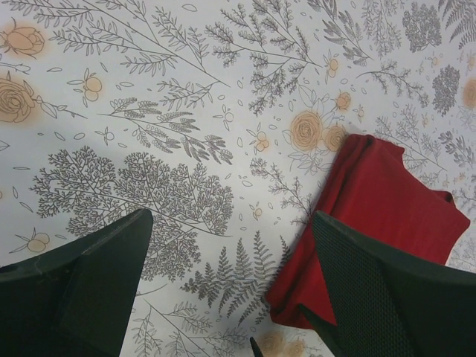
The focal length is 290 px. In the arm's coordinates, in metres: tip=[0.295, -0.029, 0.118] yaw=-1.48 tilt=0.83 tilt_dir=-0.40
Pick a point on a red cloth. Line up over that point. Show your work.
Red cloth: at (370, 193)
Where the gripper would land: (173, 184)
Gap right in the picture ~ 0.205 m
Gap up in the picture ~ -0.022 m
Picture right, in the arm's axes = (cos(yaw), sin(yaw)) = (cos(-1.48), sin(-1.48)) = (0.091, -0.996)
Picture up, in the arm's axes = (-sin(yaw), cos(yaw)) = (0.996, 0.091)
Move = gap right * picture right + gap up * picture up = 0.205 * (0.091, -0.996) + (-0.022) * (0.996, 0.091) = (-0.003, -0.206) m
New position = tip + move = (0.295, -0.029) + (-0.003, -0.206) = (0.292, -0.235) m
Length of the move = sqrt((-0.003)**2 + (-0.206)**2) = 0.206 m
Already lined up (within 0.02 m)? 0.206 >= 0.02, so no
